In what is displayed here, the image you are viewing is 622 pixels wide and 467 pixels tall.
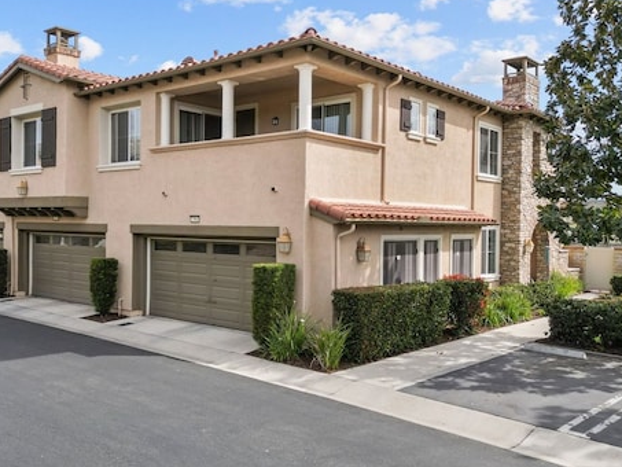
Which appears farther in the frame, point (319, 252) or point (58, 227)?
point (58, 227)

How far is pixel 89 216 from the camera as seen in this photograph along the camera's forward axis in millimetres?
16036

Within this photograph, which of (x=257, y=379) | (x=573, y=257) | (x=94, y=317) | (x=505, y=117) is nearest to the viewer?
(x=257, y=379)

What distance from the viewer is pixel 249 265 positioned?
12.8 metres

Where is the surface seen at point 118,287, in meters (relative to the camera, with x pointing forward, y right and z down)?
(15.02, -5.20, 1.47)

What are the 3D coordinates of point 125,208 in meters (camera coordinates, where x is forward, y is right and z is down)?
(14.99, -5.01, -0.69)

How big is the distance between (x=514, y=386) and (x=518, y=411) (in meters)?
1.28

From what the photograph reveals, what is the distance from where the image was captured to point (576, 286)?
67.4 ft

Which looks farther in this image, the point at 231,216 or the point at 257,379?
the point at 231,216

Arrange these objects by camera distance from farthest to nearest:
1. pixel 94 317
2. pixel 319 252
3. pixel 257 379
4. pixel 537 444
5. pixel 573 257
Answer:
pixel 573 257 → pixel 94 317 → pixel 319 252 → pixel 257 379 → pixel 537 444

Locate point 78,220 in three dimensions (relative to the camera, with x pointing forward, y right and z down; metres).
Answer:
(16.27, -6.83, -0.38)

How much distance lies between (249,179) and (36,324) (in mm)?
6676

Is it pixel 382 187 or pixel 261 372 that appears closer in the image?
pixel 261 372

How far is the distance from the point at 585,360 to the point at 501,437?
5.00m

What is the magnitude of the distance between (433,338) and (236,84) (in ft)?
23.8

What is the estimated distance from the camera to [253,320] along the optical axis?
1131 cm

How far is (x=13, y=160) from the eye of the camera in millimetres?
17469

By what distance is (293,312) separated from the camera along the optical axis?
11.0m

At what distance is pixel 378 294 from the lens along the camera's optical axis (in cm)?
1081

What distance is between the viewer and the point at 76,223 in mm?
16386

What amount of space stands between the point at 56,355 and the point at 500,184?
14.3 meters

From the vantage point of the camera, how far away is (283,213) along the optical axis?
11.7 meters

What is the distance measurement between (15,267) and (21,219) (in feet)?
5.32
